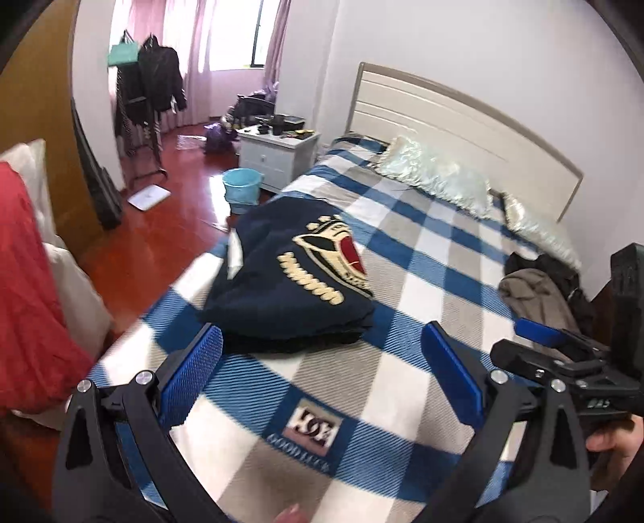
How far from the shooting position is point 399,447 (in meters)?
0.381

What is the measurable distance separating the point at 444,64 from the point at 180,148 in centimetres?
255.6

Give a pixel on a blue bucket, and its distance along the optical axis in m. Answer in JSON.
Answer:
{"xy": [242, 189], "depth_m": 1.438}

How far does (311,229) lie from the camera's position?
543 mm

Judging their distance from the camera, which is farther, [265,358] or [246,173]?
[246,173]

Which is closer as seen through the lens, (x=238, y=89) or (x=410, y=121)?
(x=410, y=121)

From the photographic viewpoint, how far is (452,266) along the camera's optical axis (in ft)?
2.671

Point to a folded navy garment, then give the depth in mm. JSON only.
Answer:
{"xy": [282, 290], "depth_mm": 411}

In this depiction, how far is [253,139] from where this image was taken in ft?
4.740

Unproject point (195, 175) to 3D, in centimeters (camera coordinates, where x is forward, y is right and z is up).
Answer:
(184.6, -106.4, 72.5)

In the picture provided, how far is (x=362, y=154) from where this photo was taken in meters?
1.326

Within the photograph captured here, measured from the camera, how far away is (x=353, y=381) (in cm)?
48.4

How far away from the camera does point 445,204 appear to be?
1147mm

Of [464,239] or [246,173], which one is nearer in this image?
[464,239]

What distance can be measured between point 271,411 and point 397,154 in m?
1.363

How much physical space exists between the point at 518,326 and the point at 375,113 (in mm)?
1551

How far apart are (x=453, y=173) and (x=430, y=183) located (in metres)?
0.190

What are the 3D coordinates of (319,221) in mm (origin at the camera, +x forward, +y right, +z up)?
(564, -1, 88)

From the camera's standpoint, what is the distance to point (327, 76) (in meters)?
1.365
